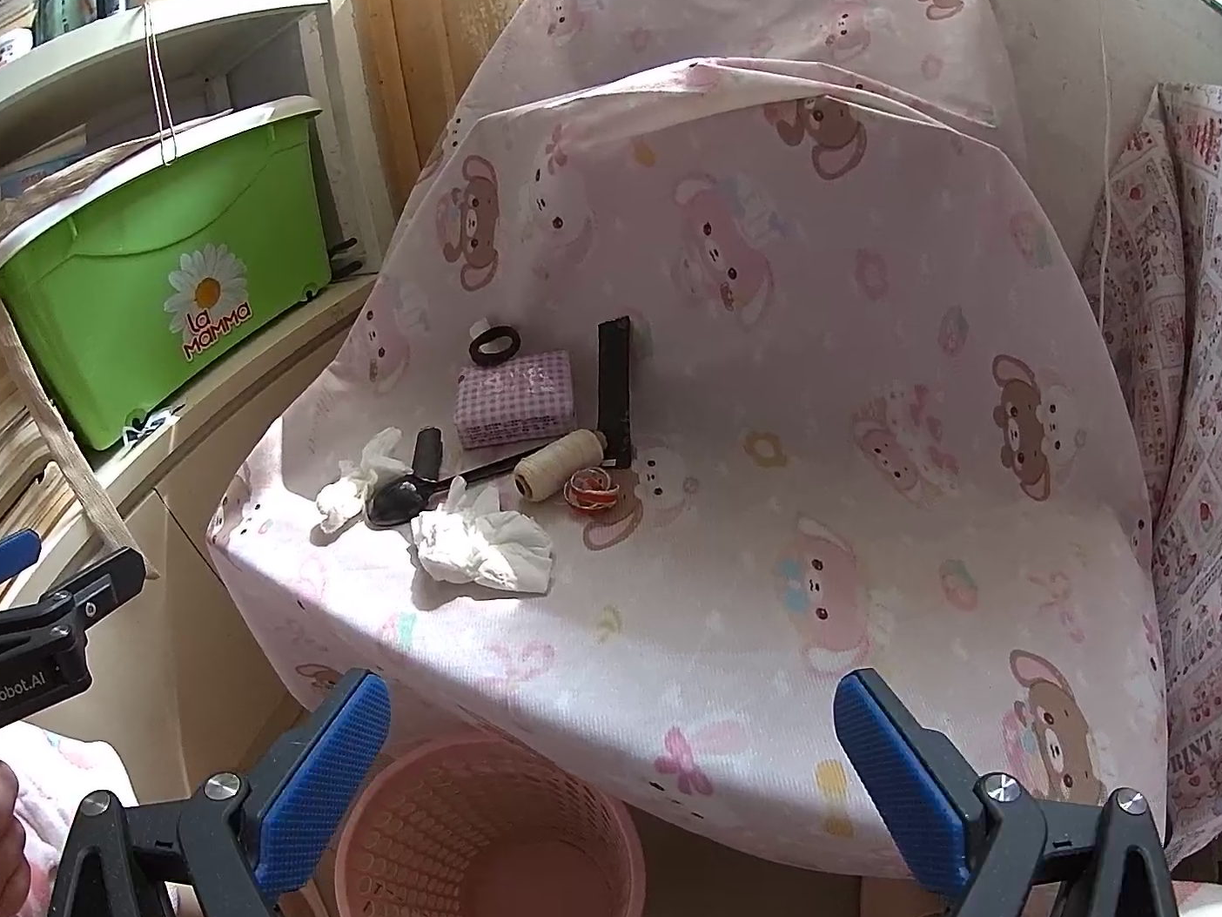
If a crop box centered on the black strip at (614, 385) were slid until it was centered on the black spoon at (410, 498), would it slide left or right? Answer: Left
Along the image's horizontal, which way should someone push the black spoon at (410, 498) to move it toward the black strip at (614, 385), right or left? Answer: Right
